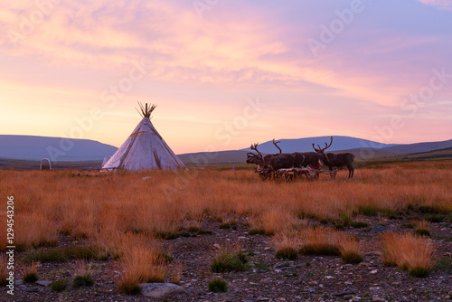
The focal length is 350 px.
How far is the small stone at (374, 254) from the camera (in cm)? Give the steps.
Endpoints: (366, 253), (381, 254)
Actual span: about 29.0 cm
Span in the image = sqrt((381 - 366)^2 + (254 - 253)^2) = 15 px
Distance = focal length * actual span / span in the image = 350 * 29.0 / 15 = 676.7 cm
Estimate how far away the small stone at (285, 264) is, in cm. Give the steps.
Endpoints: (274, 266), (293, 263)
Actual span: about 35.4 cm
Span in the image = sqrt((293 - 274)^2 + (266 - 263)^2) = 19 px
Distance = focal length * actual span / span in the image = 350 * 35.4 / 19 = 652.1 cm
